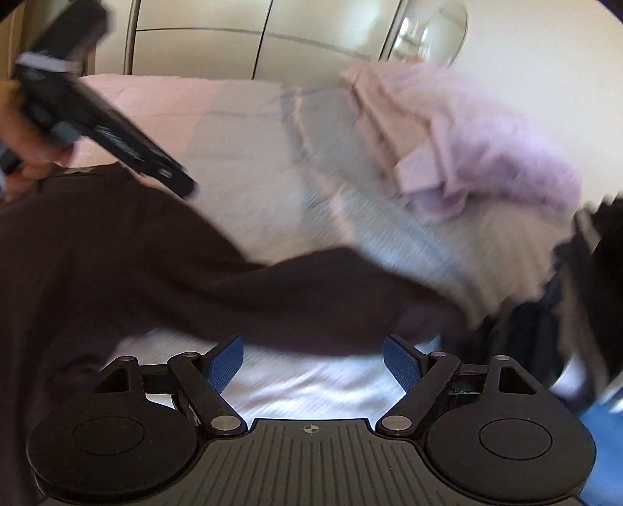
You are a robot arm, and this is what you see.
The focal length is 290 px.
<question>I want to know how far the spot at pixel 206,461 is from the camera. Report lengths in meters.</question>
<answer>It's 0.042 m away.</answer>
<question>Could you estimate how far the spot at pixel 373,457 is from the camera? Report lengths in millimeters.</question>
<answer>It's about 45 mm away.</answer>
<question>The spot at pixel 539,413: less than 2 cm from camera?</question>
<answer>no</answer>
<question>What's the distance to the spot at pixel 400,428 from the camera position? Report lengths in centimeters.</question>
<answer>5.5 cm.</answer>
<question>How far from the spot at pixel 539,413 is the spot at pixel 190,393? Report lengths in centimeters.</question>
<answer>Best guess: 8.9 cm.</answer>
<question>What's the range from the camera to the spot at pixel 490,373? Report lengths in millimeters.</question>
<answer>72 mm or so.</answer>
